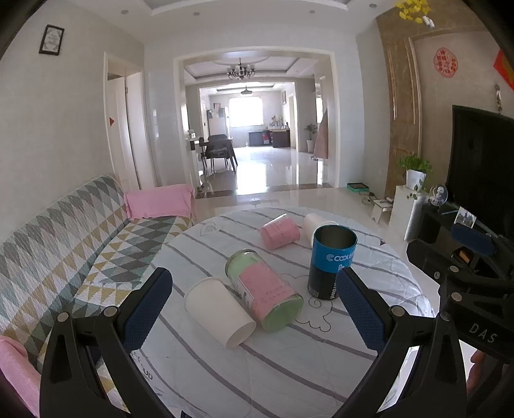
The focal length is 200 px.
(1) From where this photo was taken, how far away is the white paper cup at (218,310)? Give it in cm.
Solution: about 22.4 cm
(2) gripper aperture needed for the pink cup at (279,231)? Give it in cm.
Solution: about 8.2 cm
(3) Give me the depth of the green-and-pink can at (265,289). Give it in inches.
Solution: about 9.7 in
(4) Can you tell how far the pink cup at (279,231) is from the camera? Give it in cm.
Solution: about 40.8 cm
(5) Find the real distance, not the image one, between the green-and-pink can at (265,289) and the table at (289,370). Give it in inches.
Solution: about 4.6 in
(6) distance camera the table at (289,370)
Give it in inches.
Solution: about 7.2 in
